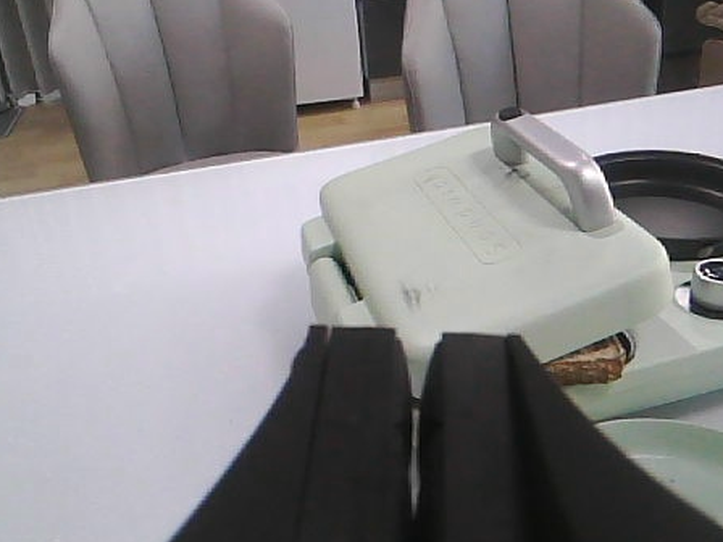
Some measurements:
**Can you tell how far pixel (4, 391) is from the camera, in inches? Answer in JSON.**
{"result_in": 23.2}

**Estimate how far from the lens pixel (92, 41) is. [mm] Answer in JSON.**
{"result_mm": 1605}

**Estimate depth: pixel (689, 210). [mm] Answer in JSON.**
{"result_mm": 610}

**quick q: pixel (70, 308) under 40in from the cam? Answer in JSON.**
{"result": true}

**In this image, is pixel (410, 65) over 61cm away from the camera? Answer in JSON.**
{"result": true}

